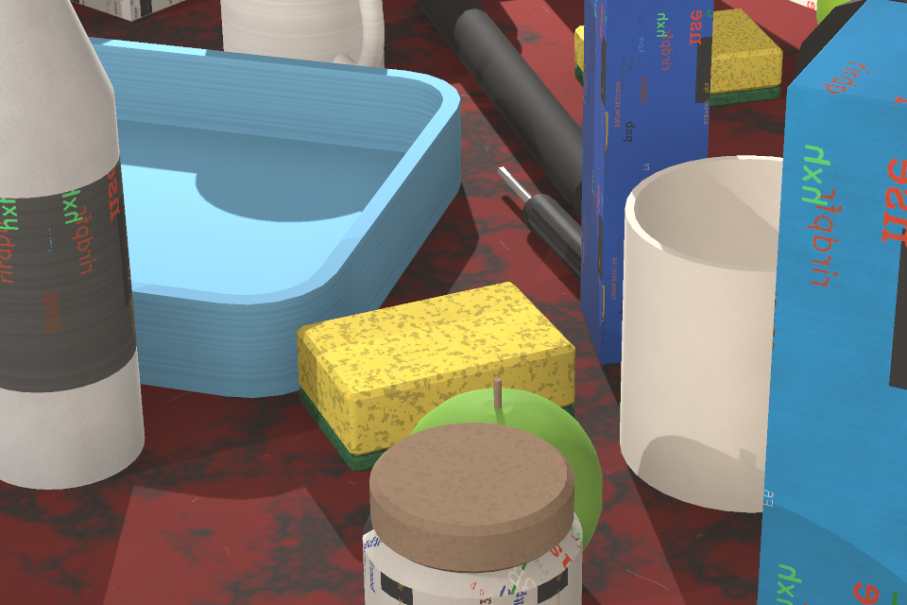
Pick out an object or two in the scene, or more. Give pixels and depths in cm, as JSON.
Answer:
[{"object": "sponge", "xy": [425, 364], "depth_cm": 85.6}]

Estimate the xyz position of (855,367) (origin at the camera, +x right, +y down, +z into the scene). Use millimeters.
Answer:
(112, 18, 662)

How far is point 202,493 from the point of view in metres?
0.842

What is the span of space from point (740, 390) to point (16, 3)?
0.272m

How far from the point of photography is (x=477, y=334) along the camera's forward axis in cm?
87.5

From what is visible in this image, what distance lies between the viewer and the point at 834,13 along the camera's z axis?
84.6 cm

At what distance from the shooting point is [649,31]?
0.854m

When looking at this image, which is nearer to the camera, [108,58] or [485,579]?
[485,579]

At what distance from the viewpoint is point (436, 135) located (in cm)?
101.0

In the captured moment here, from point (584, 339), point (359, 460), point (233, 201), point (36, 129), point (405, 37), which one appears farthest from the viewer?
point (405, 37)

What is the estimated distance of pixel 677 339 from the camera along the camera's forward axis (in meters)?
0.806

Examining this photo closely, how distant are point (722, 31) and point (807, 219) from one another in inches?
20.07

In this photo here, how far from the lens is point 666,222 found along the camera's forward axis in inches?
33.79

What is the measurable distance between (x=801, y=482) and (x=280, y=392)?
271mm

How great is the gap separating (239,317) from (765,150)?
1.019ft

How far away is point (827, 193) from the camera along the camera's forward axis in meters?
0.642

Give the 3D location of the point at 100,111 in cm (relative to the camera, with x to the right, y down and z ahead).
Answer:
(-11.8, -6.4, 79.5)

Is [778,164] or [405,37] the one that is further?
[405,37]
